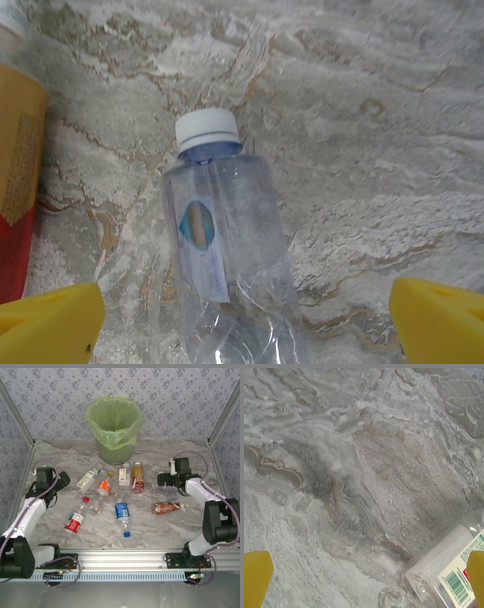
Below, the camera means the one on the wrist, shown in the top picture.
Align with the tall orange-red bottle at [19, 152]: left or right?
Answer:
Relative to my fingers, the tall orange-red bottle at [19, 152] is on my left.
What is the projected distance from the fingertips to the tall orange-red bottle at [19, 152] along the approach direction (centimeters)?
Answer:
In the gripper's forward direction, the gap from the tips to the tall orange-red bottle at [19, 152] measures 7.4 centimeters.
